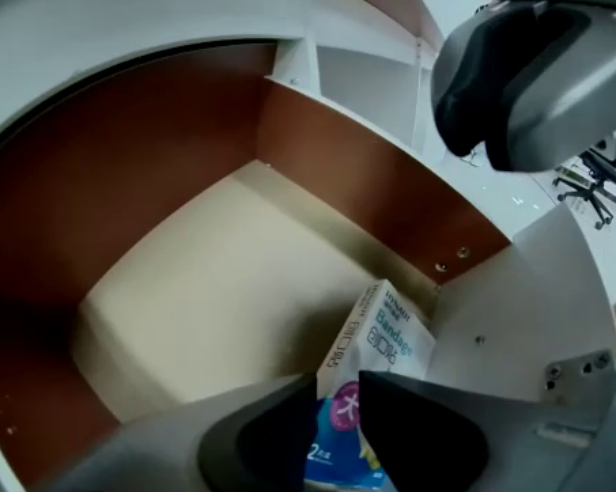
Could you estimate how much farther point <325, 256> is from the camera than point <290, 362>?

5.8cm.

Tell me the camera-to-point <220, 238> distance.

19.0cm.

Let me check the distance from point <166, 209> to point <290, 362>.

17.9cm.

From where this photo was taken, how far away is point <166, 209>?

18.3cm.

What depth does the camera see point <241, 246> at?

19.0cm.

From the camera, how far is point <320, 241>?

21.2cm.

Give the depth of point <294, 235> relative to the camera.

20.9cm.

